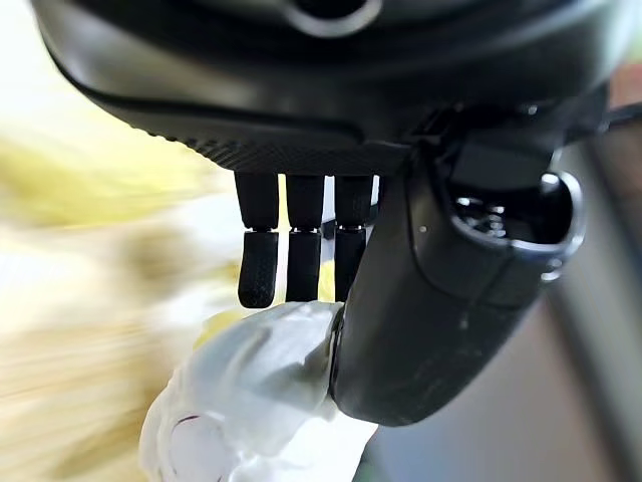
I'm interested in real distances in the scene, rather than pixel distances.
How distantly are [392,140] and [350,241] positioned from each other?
0.313 ft

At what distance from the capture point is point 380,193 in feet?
0.396

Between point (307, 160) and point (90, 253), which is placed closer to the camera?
point (307, 160)

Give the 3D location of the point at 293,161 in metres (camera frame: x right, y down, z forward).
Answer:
(-0.012, -0.025, 0.083)

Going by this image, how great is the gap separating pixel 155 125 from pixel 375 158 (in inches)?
1.88

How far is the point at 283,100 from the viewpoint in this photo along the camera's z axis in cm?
5.0

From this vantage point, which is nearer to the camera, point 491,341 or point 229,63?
point 229,63

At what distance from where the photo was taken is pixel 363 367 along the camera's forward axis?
0.282 ft

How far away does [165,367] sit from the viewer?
0.245 metres

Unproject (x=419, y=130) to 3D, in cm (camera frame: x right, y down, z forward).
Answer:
(1.5, -2.3, 5.6)

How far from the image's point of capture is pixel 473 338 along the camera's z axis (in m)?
0.065

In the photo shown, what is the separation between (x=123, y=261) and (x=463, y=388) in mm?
255

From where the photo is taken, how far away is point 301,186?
0.145m

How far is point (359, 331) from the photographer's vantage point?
0.271 feet

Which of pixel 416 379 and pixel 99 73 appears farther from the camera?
pixel 416 379

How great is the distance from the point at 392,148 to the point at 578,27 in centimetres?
3.7

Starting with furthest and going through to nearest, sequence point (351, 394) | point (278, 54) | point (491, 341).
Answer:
point (351, 394) > point (491, 341) > point (278, 54)

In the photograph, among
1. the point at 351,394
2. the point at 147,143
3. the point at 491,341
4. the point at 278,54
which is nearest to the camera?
the point at 278,54

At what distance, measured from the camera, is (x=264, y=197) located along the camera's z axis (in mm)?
147

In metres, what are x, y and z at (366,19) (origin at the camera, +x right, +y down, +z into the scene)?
(0.004, -0.031, 0.040)

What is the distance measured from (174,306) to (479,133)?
0.277m

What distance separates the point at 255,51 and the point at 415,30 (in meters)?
0.022

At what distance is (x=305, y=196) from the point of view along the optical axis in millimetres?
149
